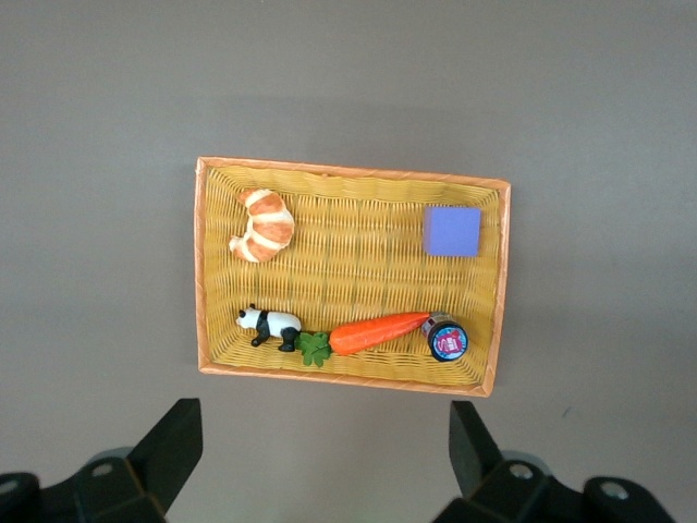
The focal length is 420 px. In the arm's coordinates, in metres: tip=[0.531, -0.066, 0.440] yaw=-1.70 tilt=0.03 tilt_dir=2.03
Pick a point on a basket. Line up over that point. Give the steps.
Basket: at (354, 264)
Where the gripper would land: (352, 277)
Gap right in the picture ~ 0.004 m
Gap up in the picture ~ 0.020 m
Picture right, in the arm's axes = (cos(yaw), sin(yaw)) = (cos(-1.70), sin(-1.70)) = (-0.129, -0.992)
Picture up, in the arm's axes = (-sin(yaw), cos(yaw)) = (0.992, -0.129)
Move = gap right * picture right + gap up * picture up = 0.004 * (-0.129, -0.992) + 0.020 * (0.992, -0.129) = (0.019, -0.007) m
Goal = tip + move = (0.531, -0.066) + (0.019, -0.007) = (0.550, -0.073) m
Length of the move = sqrt(0.019**2 + (-0.007)**2) = 0.02025 m
Lined up before moving (within 0.02 m)? 0.02025 >= 0.02, so no
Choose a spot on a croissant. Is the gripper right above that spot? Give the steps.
Croissant: at (272, 223)
Where the gripper would land: (352, 277)
Gap right in the picture ~ -0.100 m
Gap up in the picture ~ 0.079 m
Picture right, in the arm's axes = (cos(yaw), sin(yaw)) = (cos(-1.70), sin(-1.70)) = (-0.129, -0.992)
Picture up, in the arm's axes = (-sin(yaw), cos(yaw)) = (0.992, -0.129)
Move = gap right * picture right + gap up * picture up = -0.100 * (-0.129, -0.992) + 0.079 * (0.992, -0.129) = (0.091, 0.089) m
Goal = tip + move = (0.531, -0.066) + (0.091, 0.089) = (0.622, 0.023) m
Length of the move = sqrt(0.091**2 + 0.089**2) = 0.127 m
Lined up (within 0.02 m)? 0.127 >= 0.02, so no
